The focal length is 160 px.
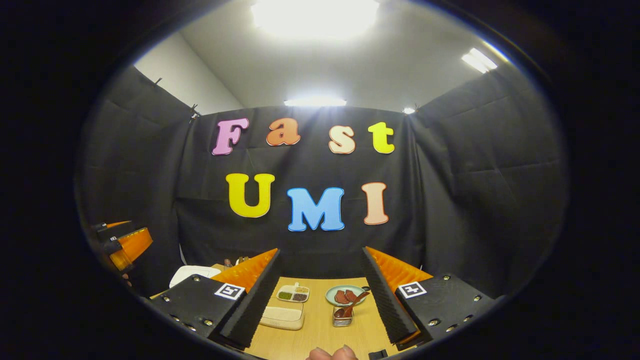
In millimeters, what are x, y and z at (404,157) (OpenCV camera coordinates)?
(613, -217, 1051)

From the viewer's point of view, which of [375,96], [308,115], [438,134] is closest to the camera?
[438,134]

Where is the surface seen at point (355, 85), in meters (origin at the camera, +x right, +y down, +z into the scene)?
(0.568, -1.841, 2.136)

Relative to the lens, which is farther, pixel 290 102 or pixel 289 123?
pixel 290 102

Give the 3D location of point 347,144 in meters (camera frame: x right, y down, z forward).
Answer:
(0.186, -0.306, 1.069)

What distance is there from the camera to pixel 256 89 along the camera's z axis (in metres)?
2.172

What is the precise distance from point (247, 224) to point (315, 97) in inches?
105.79

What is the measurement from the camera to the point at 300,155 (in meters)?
1.022

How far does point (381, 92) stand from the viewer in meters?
2.225

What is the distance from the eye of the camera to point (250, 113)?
102.7 centimetres

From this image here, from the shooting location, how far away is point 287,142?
3.349ft

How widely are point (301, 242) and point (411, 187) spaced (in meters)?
0.845

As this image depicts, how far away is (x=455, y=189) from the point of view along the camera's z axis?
67.2cm

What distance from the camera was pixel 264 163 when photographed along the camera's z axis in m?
0.976

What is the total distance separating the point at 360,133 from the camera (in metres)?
1.100

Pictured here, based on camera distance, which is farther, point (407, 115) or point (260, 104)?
point (260, 104)

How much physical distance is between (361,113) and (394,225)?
0.982m

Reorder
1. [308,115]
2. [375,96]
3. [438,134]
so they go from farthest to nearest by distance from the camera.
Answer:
[375,96] → [308,115] → [438,134]

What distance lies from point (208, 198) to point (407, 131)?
5.215 feet

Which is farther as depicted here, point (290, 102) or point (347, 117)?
point (290, 102)

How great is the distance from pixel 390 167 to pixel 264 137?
90.6 centimetres

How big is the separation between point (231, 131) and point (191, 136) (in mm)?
375

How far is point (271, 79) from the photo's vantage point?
6.391 ft
